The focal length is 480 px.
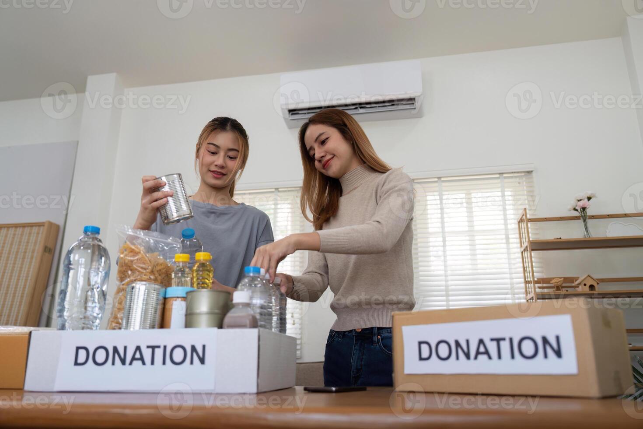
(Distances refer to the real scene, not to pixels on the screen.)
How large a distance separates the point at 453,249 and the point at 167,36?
86.8 inches

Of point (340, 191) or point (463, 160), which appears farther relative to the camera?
point (463, 160)

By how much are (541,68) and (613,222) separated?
1065mm

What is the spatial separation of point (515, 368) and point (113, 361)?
1.76 ft

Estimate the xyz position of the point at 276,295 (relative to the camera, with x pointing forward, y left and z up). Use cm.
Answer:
(102, 10, -17)

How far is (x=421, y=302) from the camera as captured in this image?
9.37 ft

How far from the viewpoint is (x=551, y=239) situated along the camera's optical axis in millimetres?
2568

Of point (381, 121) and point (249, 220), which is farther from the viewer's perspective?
point (381, 121)

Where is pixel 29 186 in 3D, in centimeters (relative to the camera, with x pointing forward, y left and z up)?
(340, 208, 20)

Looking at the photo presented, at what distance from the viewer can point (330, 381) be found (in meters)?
1.21

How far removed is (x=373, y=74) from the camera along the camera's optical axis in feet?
10.0

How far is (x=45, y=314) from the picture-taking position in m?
3.14

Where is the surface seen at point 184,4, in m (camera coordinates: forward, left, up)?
(2.73, 0.78, 1.20)

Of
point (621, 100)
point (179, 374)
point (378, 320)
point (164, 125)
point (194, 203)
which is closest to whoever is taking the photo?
point (179, 374)

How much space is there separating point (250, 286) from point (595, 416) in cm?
54

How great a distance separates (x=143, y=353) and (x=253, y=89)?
2.91 metres

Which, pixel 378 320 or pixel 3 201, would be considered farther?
pixel 3 201

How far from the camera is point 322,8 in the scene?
8.92ft

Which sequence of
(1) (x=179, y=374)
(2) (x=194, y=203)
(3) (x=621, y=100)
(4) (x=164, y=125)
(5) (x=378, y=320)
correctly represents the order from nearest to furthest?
1. (1) (x=179, y=374)
2. (5) (x=378, y=320)
3. (2) (x=194, y=203)
4. (3) (x=621, y=100)
5. (4) (x=164, y=125)

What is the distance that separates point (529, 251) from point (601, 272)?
1.67 feet

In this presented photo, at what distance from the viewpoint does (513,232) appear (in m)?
2.85

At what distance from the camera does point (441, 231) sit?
9.62ft

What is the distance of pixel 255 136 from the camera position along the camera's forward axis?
3273 mm
